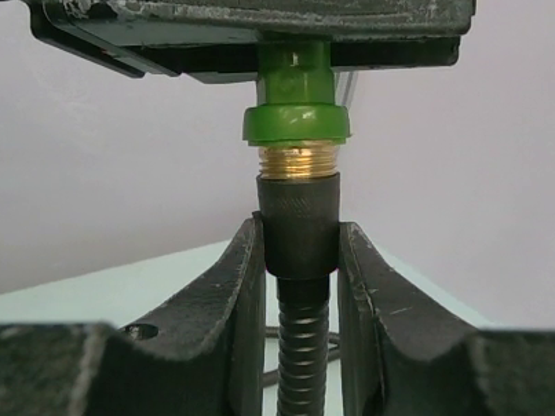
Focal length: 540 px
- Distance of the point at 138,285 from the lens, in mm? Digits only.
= 665
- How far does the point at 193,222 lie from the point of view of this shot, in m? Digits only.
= 0.811
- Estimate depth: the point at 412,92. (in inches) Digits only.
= 30.5
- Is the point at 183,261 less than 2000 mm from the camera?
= Yes.
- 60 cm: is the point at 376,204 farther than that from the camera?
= Yes.
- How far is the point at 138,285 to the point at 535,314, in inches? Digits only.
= 19.8
